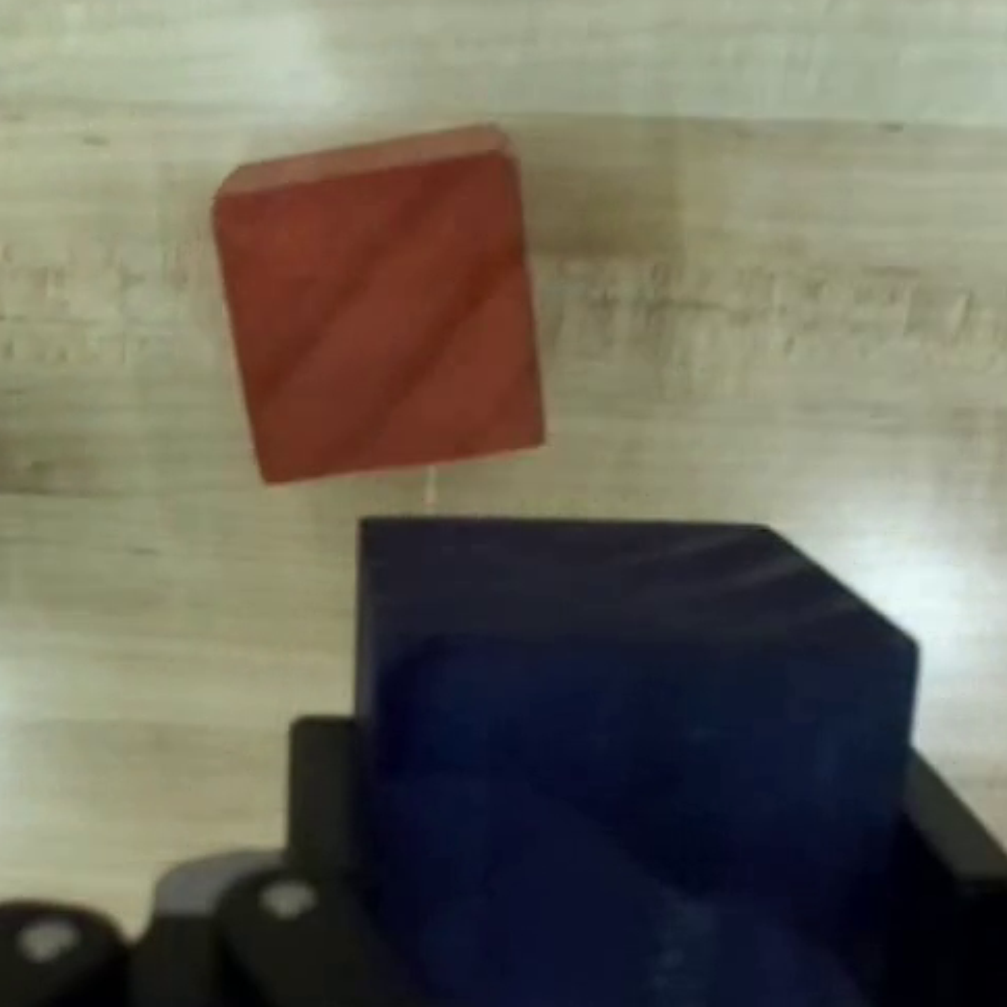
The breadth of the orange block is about 0.049 meters.
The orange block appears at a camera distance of 0.242 meters.
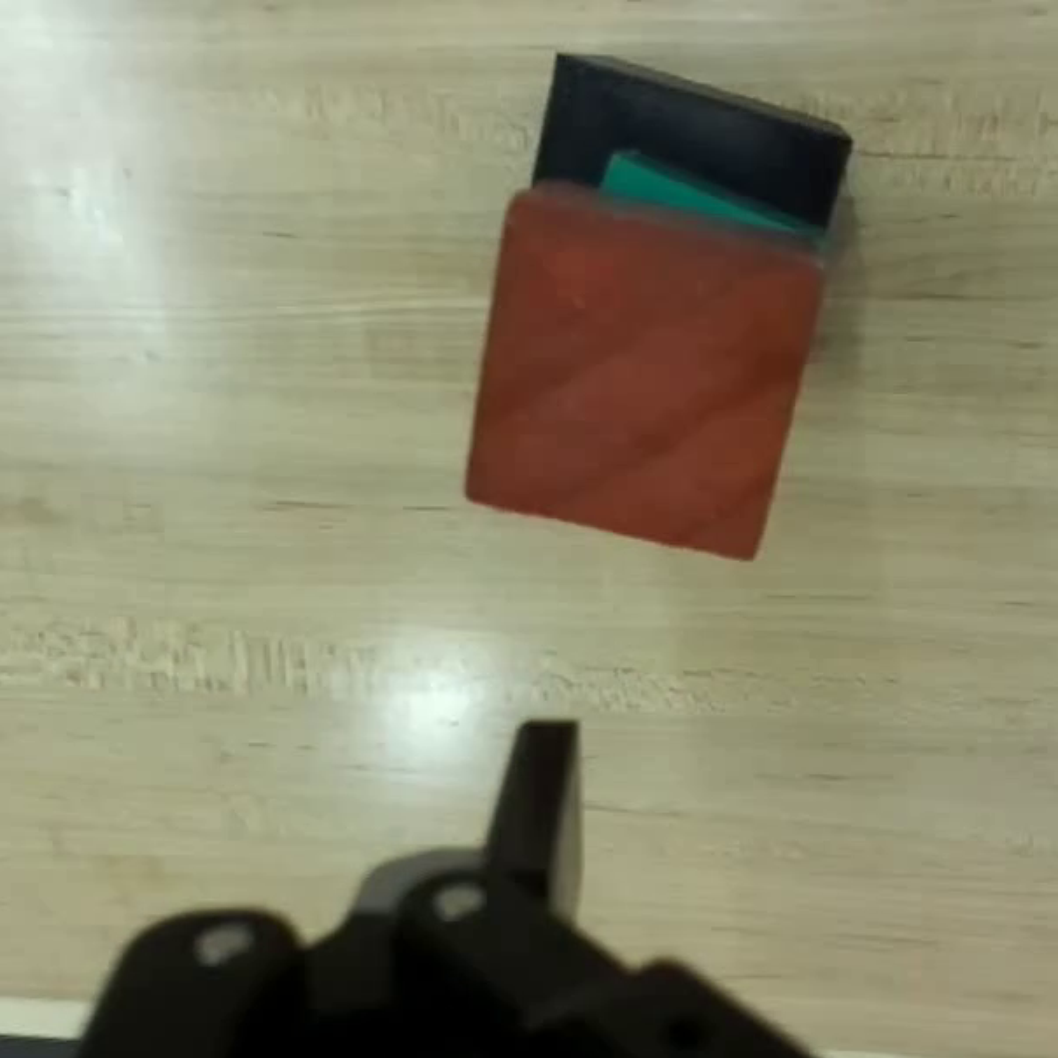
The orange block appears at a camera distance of 0.196 meters.
